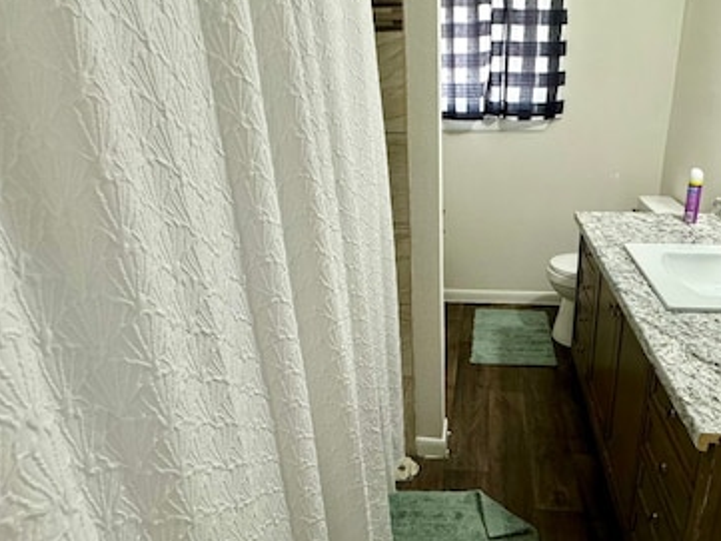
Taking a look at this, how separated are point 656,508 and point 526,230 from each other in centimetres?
202

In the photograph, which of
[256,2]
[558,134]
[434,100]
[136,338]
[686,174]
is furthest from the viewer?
[558,134]

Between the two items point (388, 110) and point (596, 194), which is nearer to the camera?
point (388, 110)

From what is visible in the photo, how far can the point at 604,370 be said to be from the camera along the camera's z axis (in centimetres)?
168

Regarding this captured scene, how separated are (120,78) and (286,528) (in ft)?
2.11

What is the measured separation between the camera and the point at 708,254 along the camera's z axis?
1.55 metres

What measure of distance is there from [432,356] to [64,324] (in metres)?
1.45

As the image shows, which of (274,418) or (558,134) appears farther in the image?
(558,134)

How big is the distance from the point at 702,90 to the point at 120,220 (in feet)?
8.47

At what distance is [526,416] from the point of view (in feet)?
7.05

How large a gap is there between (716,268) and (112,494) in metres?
1.79

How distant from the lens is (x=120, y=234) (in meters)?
0.48

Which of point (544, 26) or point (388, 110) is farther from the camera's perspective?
point (544, 26)

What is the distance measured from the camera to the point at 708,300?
1.20m

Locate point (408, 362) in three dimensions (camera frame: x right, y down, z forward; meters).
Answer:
(0.19, 0.33, 1.83)

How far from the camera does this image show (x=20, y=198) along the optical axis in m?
0.44

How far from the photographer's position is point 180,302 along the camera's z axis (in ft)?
1.85

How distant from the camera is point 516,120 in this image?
2.71 metres

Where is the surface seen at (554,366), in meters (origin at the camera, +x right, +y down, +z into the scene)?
(1.02, 0.49, 2.47)

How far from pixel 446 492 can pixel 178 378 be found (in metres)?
1.53

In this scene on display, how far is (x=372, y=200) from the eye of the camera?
3.87ft

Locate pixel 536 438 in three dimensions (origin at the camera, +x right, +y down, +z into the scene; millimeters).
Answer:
(745, 690, 2013)

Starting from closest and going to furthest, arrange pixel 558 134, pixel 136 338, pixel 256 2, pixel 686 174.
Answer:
pixel 136 338 → pixel 256 2 → pixel 686 174 → pixel 558 134
